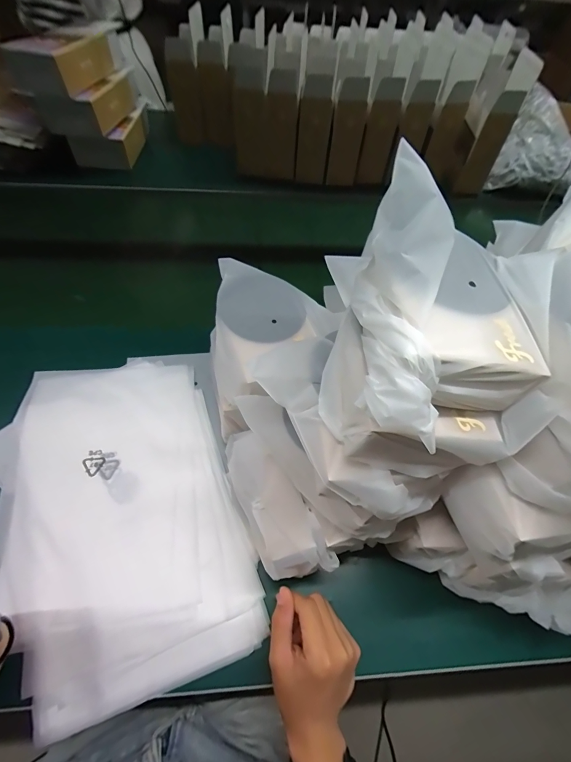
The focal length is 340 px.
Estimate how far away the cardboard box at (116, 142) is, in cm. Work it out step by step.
Endpoints: (74, 158), (148, 126)
True span ~ 18.3 cm
Apparent span = sqrt((148 - 74)**2 + (158 - 126)**2) = 81 px
Distance from the camera = focal length * true span / apparent span = 340 * 18.3 / 81 = 76.8 cm
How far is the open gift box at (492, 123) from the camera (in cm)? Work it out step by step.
Endpoints: (528, 47), (453, 193)
True span ~ 35.5 cm
Apparent span = sqrt((528 - 453)**2 + (193 - 47)**2) = 164 px
Distance from the camera = focal length * true span / apparent span = 340 * 35.5 / 164 = 73.6 cm
